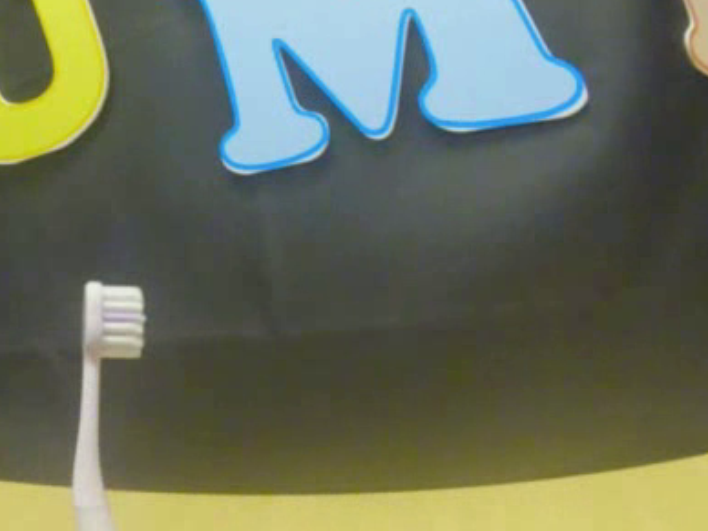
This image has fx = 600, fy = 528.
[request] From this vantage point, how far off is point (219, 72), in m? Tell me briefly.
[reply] Estimated at 0.580m.
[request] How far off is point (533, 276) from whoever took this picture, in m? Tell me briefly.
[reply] Maybe 0.539m.
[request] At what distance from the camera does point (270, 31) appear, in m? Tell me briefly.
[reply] Looks like 0.556m.
